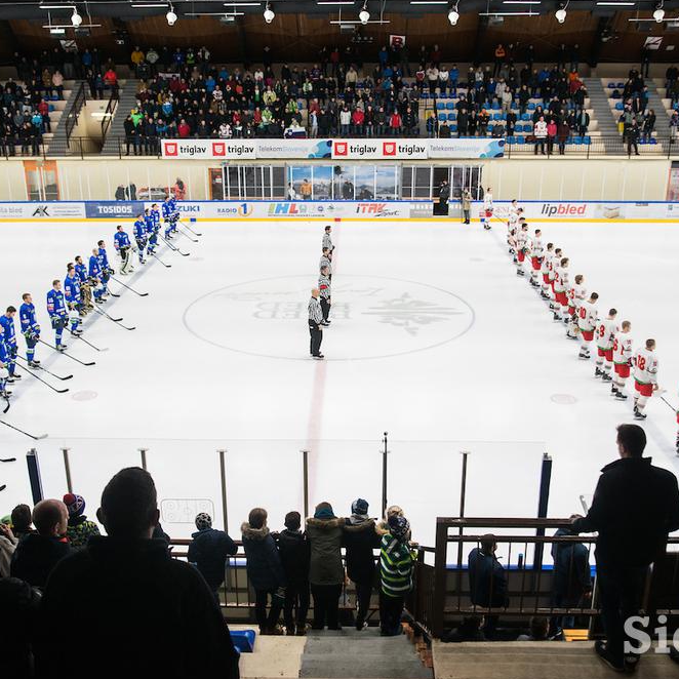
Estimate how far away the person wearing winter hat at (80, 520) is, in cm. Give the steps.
Edge pixels: (63, 496), (88, 542)
Actual span ≈ 30.5 cm
Span in the image = sqrt((88 - 63)^2 + (542 - 496)^2) = 52 px
Focal length ≈ 740 px
Depth = focal length * actual span / span in the image = 740 * 30.5 / 52 = 434.0 cm
